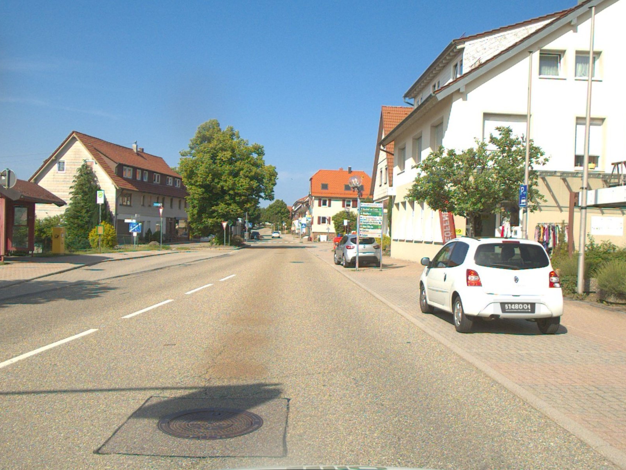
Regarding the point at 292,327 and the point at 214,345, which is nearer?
the point at 214,345

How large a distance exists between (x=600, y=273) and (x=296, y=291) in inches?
294

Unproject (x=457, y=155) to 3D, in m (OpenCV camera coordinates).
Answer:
(4.71, -2.47, 20.62)

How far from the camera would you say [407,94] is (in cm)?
3591

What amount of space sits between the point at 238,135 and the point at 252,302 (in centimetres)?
5284

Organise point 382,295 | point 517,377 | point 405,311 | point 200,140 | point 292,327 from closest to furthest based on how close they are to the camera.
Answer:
point 517,377, point 292,327, point 405,311, point 382,295, point 200,140

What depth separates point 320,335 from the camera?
9801 millimetres

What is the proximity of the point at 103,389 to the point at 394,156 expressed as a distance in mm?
32645

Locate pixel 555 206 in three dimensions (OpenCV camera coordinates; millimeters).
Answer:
(9449, -1044, 24740)

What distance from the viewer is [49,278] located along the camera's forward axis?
20.6 m

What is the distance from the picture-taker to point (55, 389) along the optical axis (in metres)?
6.29

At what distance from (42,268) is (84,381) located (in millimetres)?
18562

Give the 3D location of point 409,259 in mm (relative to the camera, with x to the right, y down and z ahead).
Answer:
(4982, 1188, 32835)

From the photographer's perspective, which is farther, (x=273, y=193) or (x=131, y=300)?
(x=273, y=193)

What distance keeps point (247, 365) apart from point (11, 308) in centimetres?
787

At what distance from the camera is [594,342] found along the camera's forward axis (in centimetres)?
934

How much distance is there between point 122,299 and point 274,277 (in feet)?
28.6

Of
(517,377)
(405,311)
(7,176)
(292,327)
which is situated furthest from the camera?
(7,176)

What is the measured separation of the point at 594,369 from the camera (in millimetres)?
7417

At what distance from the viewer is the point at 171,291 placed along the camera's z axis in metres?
16.9

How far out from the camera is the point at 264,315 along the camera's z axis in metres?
12.0

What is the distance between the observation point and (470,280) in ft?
32.5

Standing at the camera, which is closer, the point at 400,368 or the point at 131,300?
the point at 400,368
